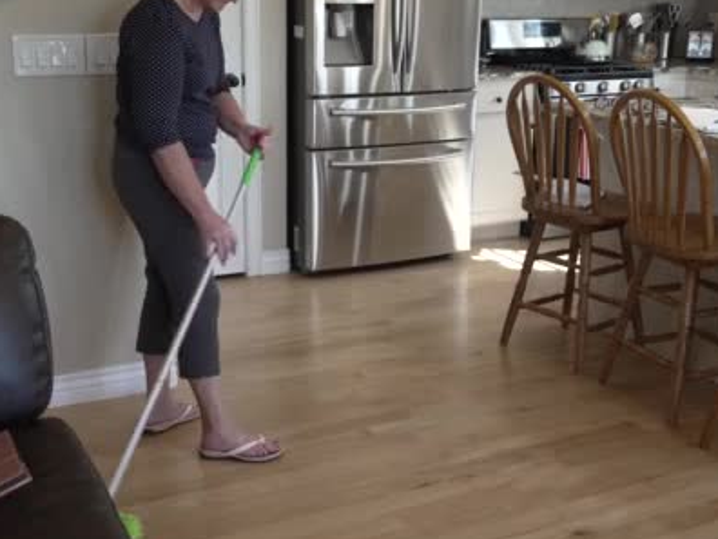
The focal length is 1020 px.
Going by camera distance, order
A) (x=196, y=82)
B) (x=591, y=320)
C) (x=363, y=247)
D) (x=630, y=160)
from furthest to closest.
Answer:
(x=363, y=247)
(x=591, y=320)
(x=630, y=160)
(x=196, y=82)

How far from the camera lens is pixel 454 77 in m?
4.69

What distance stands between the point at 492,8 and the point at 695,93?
1.22 meters

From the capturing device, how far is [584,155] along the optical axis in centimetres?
465

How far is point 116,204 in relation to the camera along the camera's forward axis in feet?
9.92

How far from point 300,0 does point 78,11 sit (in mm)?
1641

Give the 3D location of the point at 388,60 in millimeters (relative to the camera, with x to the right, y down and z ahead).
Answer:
(132, -919, 4476)

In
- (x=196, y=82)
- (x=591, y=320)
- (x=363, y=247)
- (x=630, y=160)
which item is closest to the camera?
(x=196, y=82)

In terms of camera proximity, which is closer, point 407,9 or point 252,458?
point 252,458

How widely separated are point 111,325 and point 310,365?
0.75 metres

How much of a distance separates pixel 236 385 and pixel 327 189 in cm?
141

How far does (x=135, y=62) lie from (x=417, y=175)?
244 cm

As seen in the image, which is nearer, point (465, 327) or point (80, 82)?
point (80, 82)

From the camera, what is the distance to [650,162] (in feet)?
9.93

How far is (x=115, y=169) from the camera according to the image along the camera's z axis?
267 cm

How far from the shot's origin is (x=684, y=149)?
2861 millimetres

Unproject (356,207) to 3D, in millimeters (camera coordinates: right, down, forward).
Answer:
(-13, -280, 4609)

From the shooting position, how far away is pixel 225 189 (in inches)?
175

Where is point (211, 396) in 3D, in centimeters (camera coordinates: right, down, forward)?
(-41, 35, 280)

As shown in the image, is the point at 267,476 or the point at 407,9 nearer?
the point at 267,476

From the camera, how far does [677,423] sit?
3106mm

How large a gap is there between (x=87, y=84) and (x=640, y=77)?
3.32 m

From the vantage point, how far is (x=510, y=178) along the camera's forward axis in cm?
527
